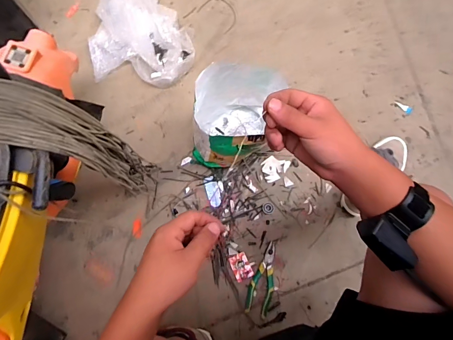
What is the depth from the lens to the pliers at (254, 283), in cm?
86.6
